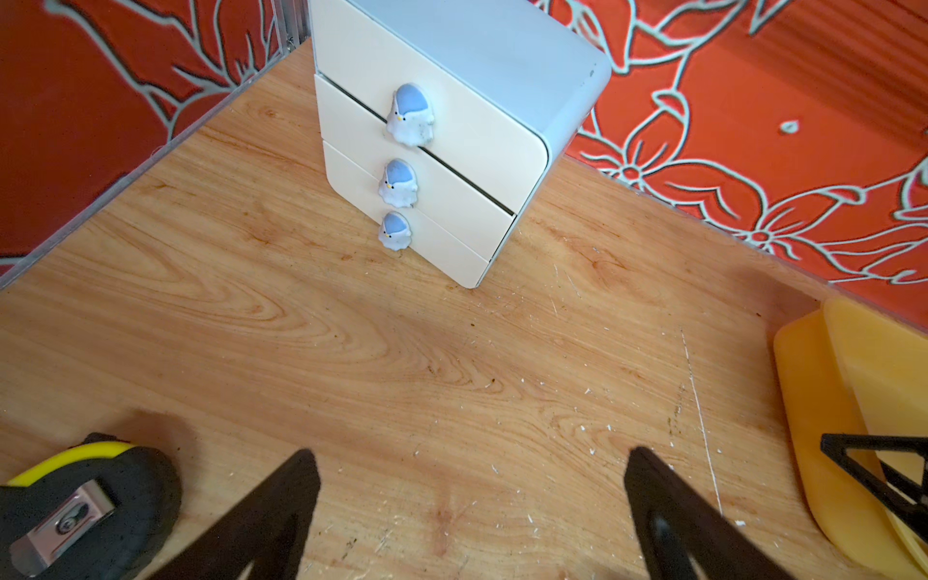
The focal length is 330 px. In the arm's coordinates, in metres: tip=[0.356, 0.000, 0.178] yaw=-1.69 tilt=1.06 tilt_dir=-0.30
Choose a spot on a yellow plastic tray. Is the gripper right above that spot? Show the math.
Yellow plastic tray: at (852, 361)
Spot straight below the gripper: (400, 486)
Offset right in the picture ~ 0.408 m
Offset up in the picture ~ 0.095 m
Picture right, in the arm's axes = (cos(yaw), sin(yaw)) = (cos(-1.69), sin(-1.69)) = (-0.119, -0.993)
Picture up, in the arm's axes = (-sin(yaw), cos(yaw)) = (0.993, -0.119)
Move = offset right * picture right + offset up * picture up = 0.408 * (-0.119, -0.993) + 0.095 * (0.993, -0.119) = (0.046, -0.416) m
New position = tip + move = (0.356, 0.000) + (0.046, -0.416) = (0.402, -0.416) m
Distance to move = sqrt(0.046**2 + (-0.416)**2) = 0.419 m
Lined up (within 0.02 m)? 0.419 >= 0.02, so no
